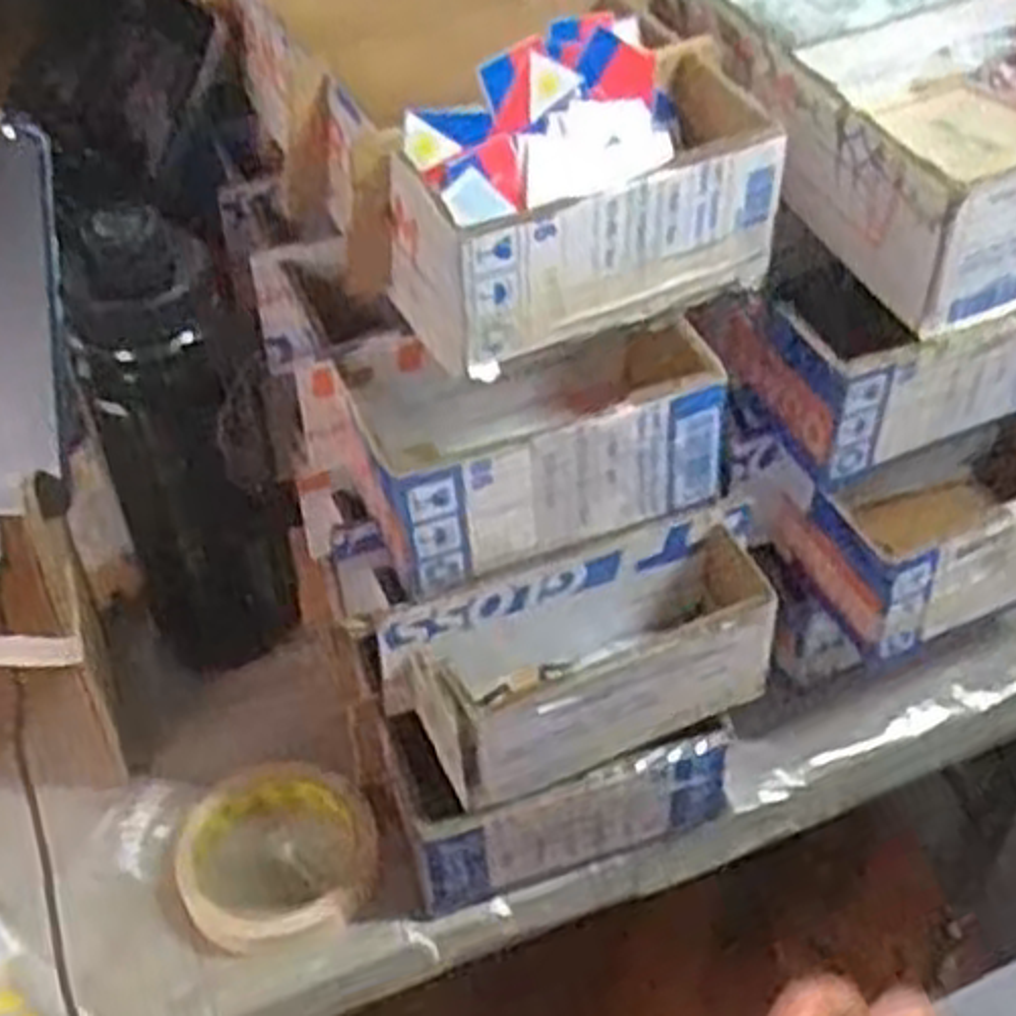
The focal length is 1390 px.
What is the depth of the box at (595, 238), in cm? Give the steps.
Endpoints: (389, 281), (787, 140)
Physical size ≈ 17.7 cm
Size in the image = √((787 − 389)² + (281 − 140)²) = 422 px
Distance from the camera = focal length × physical size / size in the image = 1390 × 17.7 / 422 = 58.3 cm
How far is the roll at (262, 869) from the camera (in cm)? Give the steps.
Endpoints: (171, 859), (378, 857)
Physical size ≈ 10.3 cm
Size in the image = √((378 − 171)² + (859 − 857)²) = 207 px
Distance from the camera = focal length × physical size / size in the image = 1390 × 10.3 / 207 = 69.2 cm
